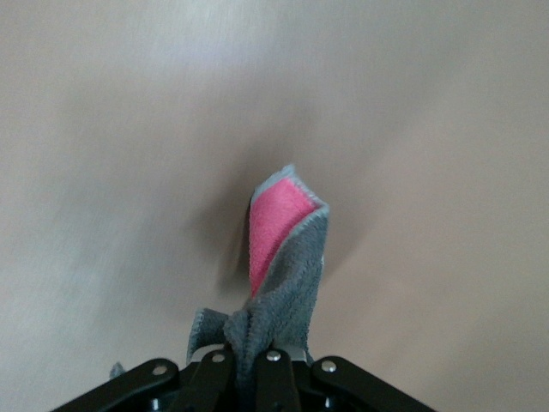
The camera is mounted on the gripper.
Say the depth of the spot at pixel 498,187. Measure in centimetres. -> 24.3 cm
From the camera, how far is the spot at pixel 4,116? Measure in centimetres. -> 16.6 cm
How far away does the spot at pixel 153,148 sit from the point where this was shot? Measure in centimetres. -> 18.6 cm
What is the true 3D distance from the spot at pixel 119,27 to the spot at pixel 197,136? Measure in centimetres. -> 6.4 cm
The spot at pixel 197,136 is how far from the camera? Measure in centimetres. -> 18.8 cm
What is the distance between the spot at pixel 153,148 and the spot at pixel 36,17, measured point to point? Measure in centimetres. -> 7.8 cm
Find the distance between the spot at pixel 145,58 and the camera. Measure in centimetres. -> 16.9 cm
